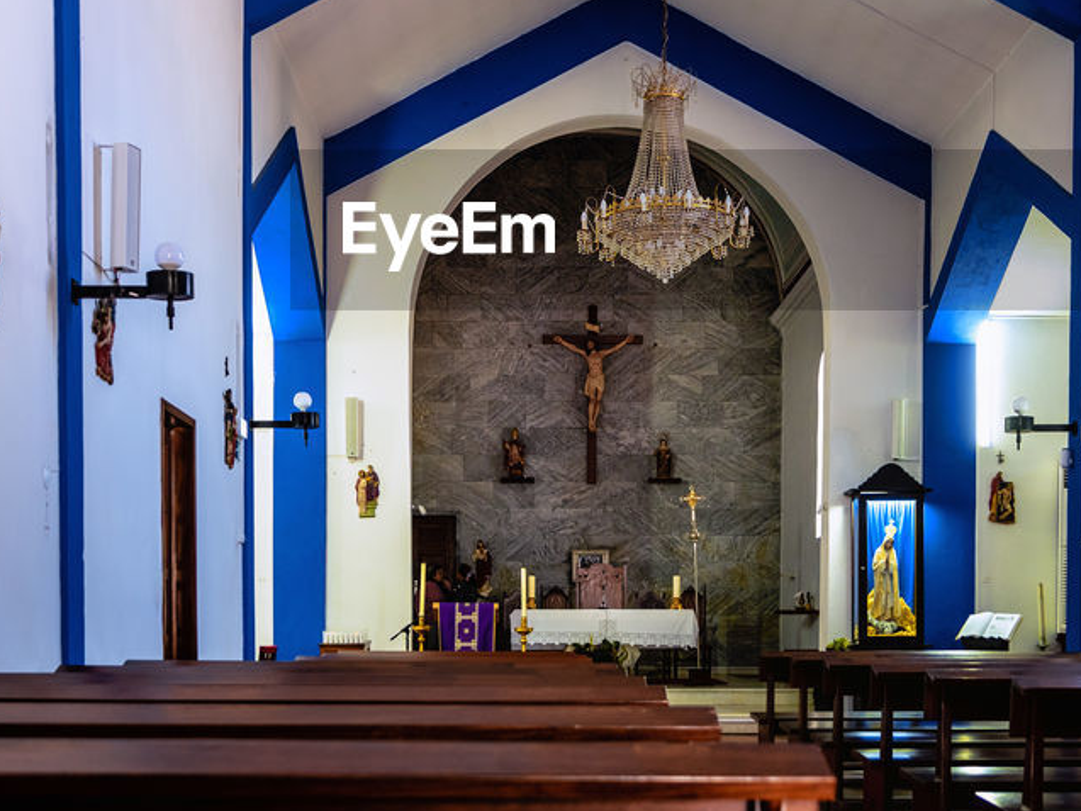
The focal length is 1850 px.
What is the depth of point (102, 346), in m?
6.078
